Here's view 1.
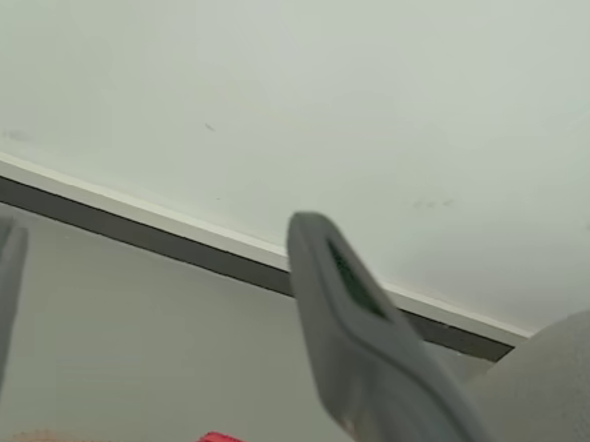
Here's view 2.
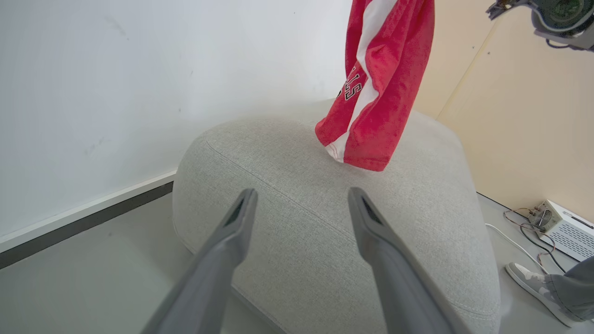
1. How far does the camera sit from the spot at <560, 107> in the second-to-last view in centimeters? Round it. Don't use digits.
Seventy-seven centimetres
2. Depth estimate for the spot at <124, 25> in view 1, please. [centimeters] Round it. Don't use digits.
Sixty-three centimetres
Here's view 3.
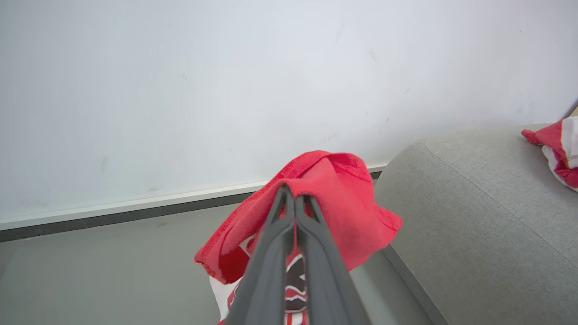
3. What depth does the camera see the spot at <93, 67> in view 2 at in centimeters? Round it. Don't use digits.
Thirty-nine centimetres
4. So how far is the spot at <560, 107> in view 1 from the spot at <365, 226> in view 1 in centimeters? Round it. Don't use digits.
Twenty-five centimetres
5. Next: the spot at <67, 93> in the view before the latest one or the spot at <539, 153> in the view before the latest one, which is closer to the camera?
The spot at <67, 93> in the view before the latest one
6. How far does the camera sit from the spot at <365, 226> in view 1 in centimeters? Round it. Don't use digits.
Eighty-five centimetres
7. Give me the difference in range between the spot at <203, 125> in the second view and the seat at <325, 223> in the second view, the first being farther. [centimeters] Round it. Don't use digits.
Thirty-seven centimetres
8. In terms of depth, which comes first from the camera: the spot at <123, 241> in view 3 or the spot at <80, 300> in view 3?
The spot at <80, 300> in view 3
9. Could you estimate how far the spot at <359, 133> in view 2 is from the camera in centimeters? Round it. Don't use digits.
Thirty-one centimetres
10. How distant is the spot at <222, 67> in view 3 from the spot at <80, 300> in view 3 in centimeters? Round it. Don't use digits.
Fifty-eight centimetres
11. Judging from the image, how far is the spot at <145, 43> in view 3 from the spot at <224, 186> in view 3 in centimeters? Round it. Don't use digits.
Thirty-nine centimetres
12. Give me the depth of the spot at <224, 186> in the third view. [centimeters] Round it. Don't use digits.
Sixty-five centimetres
